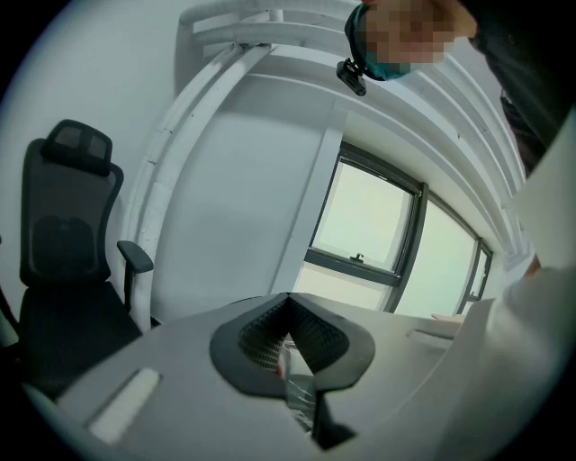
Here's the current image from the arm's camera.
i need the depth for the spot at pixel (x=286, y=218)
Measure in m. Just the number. 0.636
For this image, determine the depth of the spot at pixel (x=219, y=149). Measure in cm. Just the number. 64.2
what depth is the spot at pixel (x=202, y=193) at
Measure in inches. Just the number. 25.1
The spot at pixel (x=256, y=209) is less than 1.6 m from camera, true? yes
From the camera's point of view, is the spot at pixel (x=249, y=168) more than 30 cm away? yes
